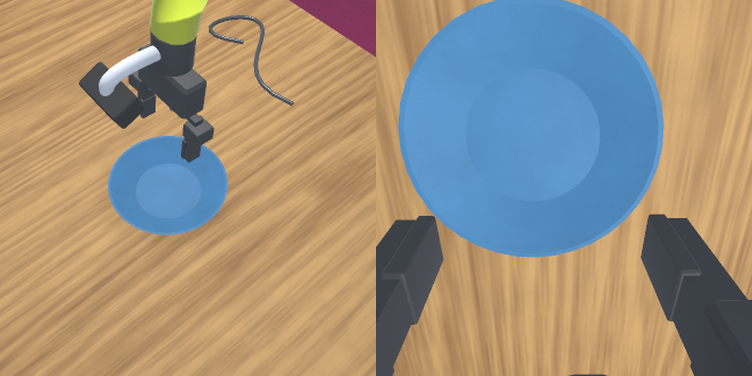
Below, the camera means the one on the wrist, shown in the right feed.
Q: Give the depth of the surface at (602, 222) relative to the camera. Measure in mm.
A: 205 mm
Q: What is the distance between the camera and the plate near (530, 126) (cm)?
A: 19.2 cm
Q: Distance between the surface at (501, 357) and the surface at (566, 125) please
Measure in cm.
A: 21.0 cm
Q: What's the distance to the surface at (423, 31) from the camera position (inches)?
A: 6.7 in
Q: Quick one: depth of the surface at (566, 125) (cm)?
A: 19.4 cm
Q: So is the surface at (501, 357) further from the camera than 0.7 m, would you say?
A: No
